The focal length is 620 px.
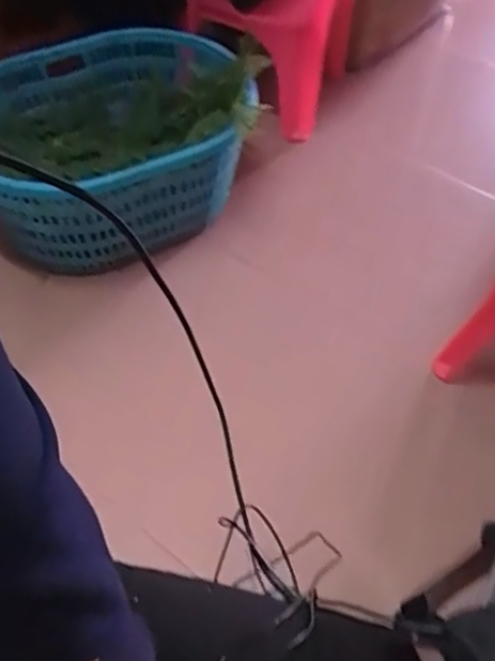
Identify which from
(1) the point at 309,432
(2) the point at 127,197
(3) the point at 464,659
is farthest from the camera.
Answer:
(1) the point at 309,432

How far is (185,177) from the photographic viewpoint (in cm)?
122.9

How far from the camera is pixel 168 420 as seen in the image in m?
1.382

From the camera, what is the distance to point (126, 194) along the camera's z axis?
1212mm

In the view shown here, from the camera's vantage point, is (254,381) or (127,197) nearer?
(127,197)

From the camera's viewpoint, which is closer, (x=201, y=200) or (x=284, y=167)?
(x=201, y=200)

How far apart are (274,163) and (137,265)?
0.566 meters

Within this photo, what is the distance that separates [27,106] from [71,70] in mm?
132

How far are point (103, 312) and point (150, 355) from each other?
14.0cm

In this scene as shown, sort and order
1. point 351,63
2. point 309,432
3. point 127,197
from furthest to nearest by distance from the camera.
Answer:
1. point 351,63
2. point 309,432
3. point 127,197

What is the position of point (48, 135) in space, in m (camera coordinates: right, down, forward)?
(-0.460, -0.451, 1.419)

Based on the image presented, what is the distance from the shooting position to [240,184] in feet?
5.505

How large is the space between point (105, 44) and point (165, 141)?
0.848 feet

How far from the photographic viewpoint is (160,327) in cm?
135.7

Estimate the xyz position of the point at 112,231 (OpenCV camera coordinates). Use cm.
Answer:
(-27.3, -20.1, 125.1)

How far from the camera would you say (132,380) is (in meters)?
1.385

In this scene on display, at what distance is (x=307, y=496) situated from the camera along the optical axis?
1.548 m

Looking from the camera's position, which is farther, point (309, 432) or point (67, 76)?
point (309, 432)

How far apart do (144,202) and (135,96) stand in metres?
0.356

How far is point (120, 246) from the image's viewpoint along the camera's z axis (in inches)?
51.12

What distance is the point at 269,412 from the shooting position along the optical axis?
5.330ft

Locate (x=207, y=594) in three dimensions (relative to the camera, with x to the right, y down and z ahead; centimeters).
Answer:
(-3.4, 22.7, 54.2)

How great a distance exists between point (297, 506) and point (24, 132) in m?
1.094
